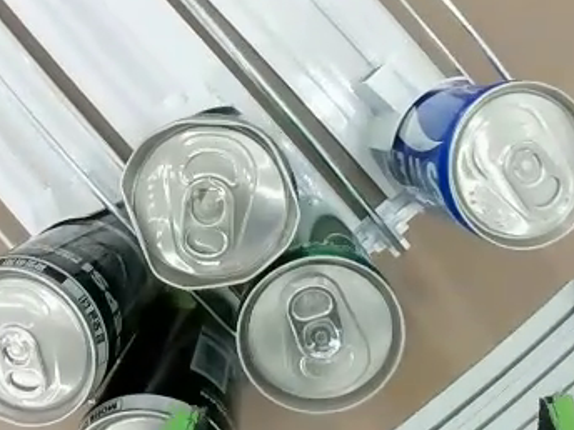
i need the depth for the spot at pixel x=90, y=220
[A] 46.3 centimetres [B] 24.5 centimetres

B

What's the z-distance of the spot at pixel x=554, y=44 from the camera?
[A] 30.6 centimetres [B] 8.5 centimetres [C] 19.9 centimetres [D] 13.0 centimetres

A

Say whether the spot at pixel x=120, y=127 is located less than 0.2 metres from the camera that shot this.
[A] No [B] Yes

A

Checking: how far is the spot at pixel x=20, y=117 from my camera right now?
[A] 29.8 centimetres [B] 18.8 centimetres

A

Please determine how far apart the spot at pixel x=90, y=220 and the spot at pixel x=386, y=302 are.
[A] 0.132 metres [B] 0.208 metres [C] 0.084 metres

A

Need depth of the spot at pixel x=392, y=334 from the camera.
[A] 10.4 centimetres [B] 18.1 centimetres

B

